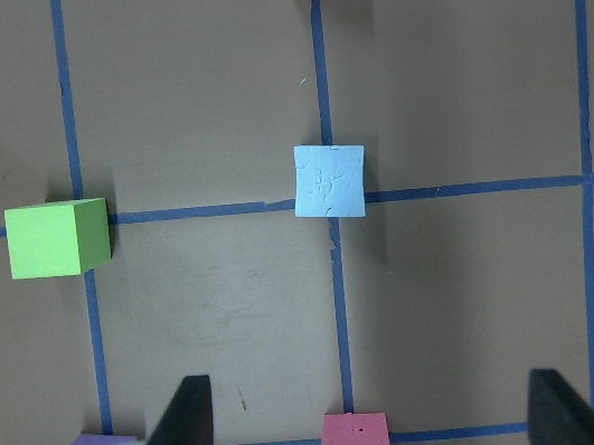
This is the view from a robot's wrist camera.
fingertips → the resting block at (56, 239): 36.8 cm
